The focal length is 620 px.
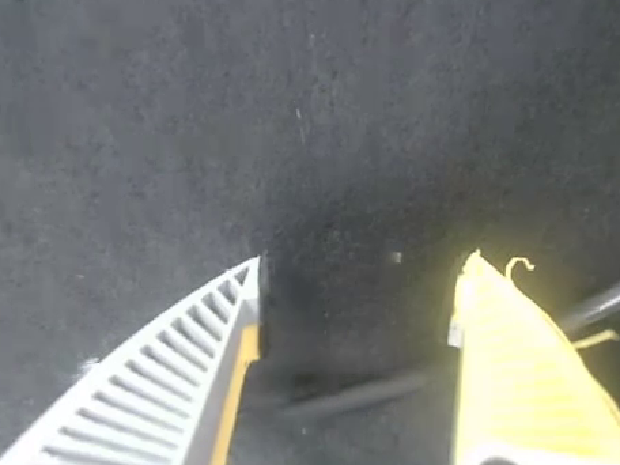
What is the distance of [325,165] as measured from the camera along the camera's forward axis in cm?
12.3

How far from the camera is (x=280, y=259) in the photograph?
128 millimetres

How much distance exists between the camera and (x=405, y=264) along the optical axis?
128 mm

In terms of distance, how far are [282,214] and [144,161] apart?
29 mm

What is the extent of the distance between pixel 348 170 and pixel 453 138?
0.072 feet

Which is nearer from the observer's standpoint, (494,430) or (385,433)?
(494,430)

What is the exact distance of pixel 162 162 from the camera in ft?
0.404

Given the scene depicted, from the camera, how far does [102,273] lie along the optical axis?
0.129m

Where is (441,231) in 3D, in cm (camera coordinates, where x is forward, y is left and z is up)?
(12.6, -2.7, 0.0)

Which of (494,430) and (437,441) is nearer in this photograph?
(494,430)

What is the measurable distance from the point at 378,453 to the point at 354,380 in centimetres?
1.8

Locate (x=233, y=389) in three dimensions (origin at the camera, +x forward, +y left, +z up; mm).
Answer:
(101, 12, -25)

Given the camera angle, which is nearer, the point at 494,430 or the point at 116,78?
the point at 494,430

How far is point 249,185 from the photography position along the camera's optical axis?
0.124m

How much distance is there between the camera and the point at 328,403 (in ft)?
0.444

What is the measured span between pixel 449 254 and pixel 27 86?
0.295ft

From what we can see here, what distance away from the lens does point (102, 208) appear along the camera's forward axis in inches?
4.95
